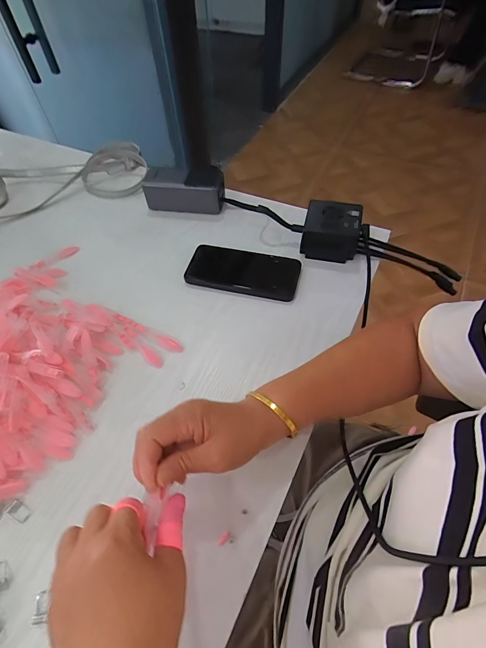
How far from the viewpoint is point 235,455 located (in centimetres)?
26.2

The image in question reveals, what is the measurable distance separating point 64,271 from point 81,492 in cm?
32.2

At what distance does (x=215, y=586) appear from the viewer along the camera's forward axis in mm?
275

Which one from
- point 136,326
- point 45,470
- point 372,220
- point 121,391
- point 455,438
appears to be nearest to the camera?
point 455,438

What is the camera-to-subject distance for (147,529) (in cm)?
24.7

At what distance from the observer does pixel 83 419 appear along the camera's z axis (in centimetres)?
36.0

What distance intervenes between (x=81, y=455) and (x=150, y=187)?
1.382 ft

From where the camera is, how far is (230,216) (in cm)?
58.3

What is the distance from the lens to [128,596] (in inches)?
7.25

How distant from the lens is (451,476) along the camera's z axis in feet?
0.760

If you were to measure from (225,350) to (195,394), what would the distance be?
6.8 cm

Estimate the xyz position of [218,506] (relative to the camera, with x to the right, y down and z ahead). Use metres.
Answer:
(-0.025, 0.176, 0.311)

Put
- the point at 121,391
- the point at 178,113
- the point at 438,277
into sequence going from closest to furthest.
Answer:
the point at 121,391
the point at 438,277
the point at 178,113

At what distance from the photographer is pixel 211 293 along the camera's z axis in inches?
18.75

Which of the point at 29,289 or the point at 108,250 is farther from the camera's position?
the point at 108,250

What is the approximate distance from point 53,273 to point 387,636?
54.4 centimetres

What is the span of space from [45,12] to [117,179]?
1.492m

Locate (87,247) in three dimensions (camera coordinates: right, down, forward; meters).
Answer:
(-0.252, -0.121, 0.534)

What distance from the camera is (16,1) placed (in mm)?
1404

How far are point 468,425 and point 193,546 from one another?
0.249 metres

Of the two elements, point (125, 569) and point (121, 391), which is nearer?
point (125, 569)

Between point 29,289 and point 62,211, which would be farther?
point 62,211
